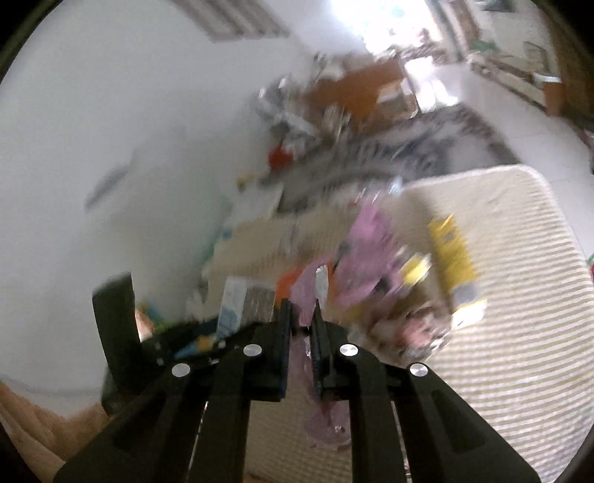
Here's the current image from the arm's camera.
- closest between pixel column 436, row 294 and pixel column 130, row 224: Pixel column 436, row 294.
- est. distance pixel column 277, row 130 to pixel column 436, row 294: 1134 mm.
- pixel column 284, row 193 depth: 679 mm.
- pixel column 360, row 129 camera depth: 667 mm.
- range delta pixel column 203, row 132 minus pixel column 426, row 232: 396 mm.
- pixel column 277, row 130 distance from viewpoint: 1100 mm.
